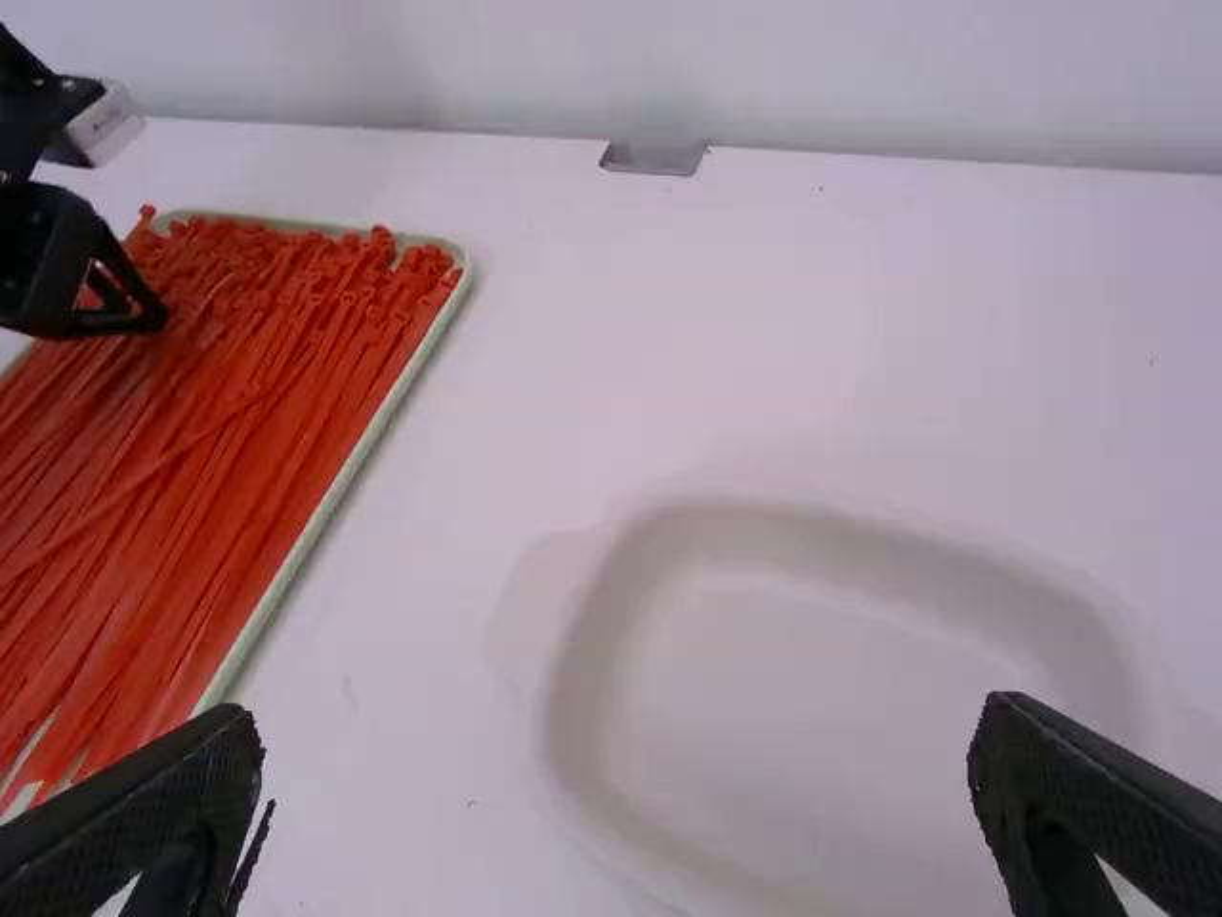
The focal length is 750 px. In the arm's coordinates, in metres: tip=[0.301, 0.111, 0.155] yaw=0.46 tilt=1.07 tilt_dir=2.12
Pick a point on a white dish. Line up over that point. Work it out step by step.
White dish: at (760, 682)
Going straight down, the gripper lands at: (708, 885)
Offset right in the image ≈ 0.023 m
Offset up in the image ≈ 0.069 m
Image right, in the arm's axes = (cos(yaw), sin(yaw)) = (cos(0.46), sin(0.46)) = (0.896, 0.444)
Image up, in the arm's axes = (-sin(yaw), cos(yaw)) = (-0.444, 0.896)
Move = offset right * image right + offset up * image up = 0.023 * (0.896, 0.444) + 0.069 * (-0.444, 0.896) = (-0.010, 0.072) m
New position = tip + move = (0.301, 0.111) + (-0.010, 0.072) = (0.291, 0.183) m
Length of the move = sqrt((-0.010)^2 + 0.072^2) = 0.073 m
Already lined up (within 0.02 m)? 0.073 >= 0.02, so no
